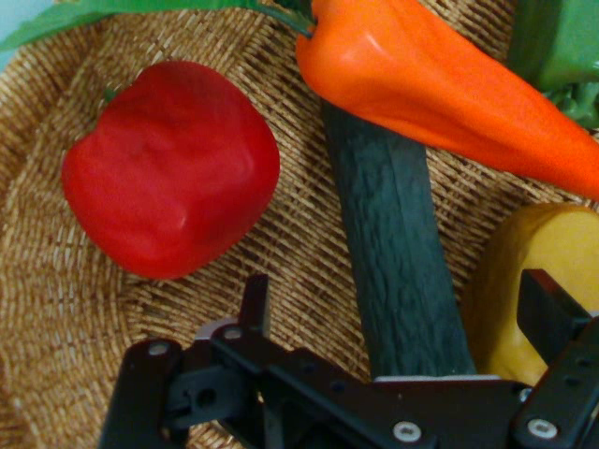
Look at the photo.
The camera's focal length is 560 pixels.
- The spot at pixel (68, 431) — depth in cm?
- 21.4 cm
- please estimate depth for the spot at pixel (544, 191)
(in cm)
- 27.3 cm
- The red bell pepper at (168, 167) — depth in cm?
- 19.0 cm
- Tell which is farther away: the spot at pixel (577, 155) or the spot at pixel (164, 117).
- The spot at pixel (577, 155)
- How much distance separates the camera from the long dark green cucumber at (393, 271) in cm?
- 20.3 cm
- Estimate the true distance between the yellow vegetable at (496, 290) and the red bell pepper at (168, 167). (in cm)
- 13.2 cm
